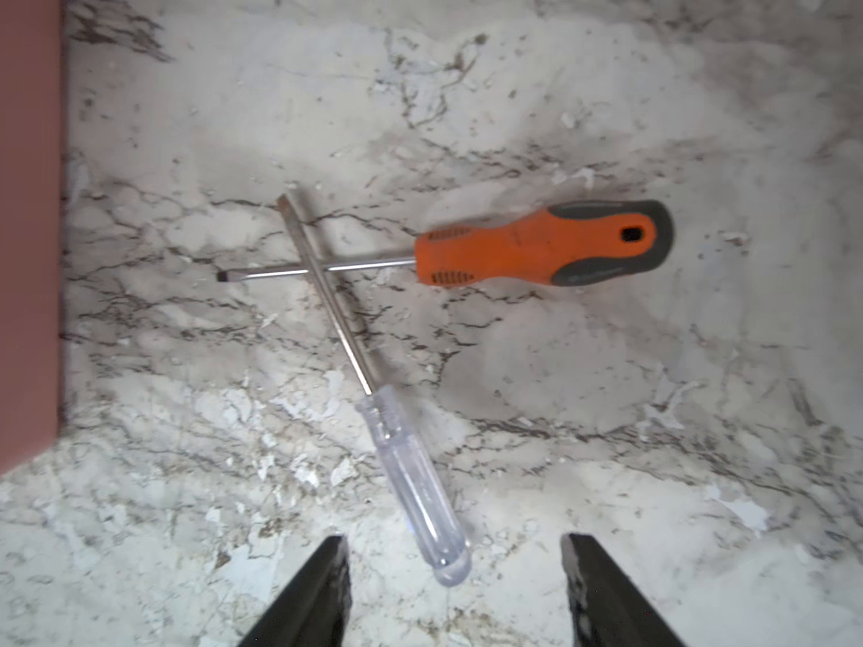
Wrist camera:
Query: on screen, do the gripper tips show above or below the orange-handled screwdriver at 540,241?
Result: Below.
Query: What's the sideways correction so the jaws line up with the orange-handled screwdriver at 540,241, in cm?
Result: 2.8 cm right.
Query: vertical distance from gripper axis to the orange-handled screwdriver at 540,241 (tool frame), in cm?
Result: 6.0 cm up.
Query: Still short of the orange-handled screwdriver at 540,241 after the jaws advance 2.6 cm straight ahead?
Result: Yes.
